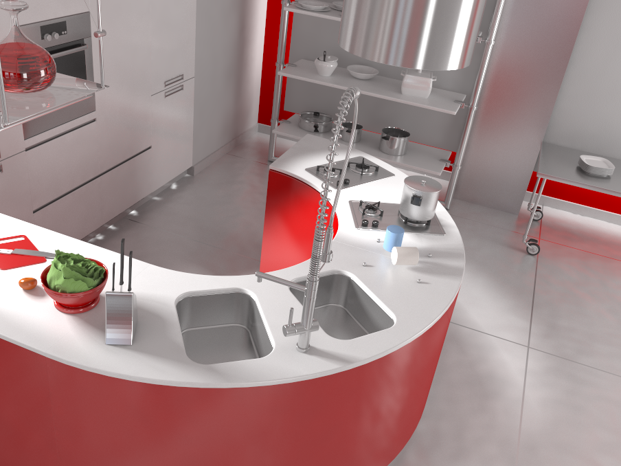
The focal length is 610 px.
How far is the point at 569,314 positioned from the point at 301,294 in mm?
2347

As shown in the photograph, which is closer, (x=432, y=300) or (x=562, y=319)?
(x=432, y=300)

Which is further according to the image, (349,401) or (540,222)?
(540,222)

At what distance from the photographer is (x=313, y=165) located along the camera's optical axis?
11.6ft

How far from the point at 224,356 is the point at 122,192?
2.33m

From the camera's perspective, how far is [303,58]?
546 cm

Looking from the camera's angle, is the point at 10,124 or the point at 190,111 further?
the point at 190,111

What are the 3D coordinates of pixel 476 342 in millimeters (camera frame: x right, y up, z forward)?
(1010, -667, 3724)

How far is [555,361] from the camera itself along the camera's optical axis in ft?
12.0

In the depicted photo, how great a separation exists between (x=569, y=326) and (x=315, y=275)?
104 inches

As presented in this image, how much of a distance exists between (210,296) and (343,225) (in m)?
0.84

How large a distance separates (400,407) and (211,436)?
0.84 meters

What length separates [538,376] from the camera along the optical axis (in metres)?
3.52

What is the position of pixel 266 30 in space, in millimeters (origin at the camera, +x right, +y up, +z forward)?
(-416, 1928, 5786)

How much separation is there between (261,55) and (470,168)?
227cm

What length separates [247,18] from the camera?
538 cm

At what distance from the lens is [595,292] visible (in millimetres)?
4384

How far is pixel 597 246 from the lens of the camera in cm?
499

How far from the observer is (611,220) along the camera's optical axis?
17.7ft

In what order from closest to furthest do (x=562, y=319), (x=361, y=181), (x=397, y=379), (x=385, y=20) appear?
(x=397, y=379)
(x=385, y=20)
(x=361, y=181)
(x=562, y=319)

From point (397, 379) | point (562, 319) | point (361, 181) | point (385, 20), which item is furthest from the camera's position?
point (562, 319)

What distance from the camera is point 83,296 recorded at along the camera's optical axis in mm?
2110

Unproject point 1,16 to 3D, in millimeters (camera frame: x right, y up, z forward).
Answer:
(-1489, 1043, 2908)
